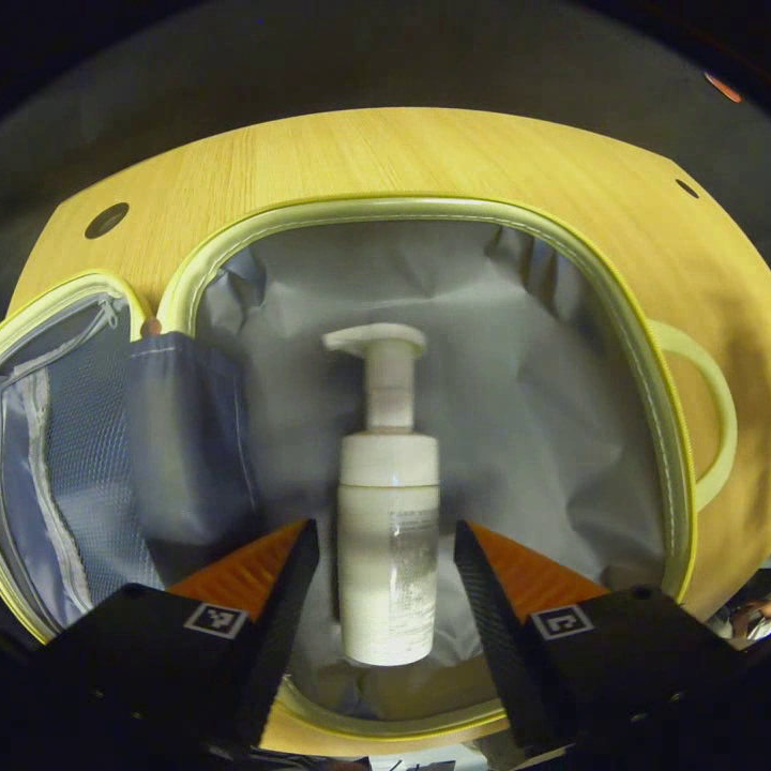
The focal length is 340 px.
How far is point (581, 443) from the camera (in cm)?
17.2
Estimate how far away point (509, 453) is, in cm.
18.4
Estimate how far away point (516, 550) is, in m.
0.11
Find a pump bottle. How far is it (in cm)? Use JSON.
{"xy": [388, 534], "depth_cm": 12.8}
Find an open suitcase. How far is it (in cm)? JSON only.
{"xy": [440, 209], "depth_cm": 15.8}
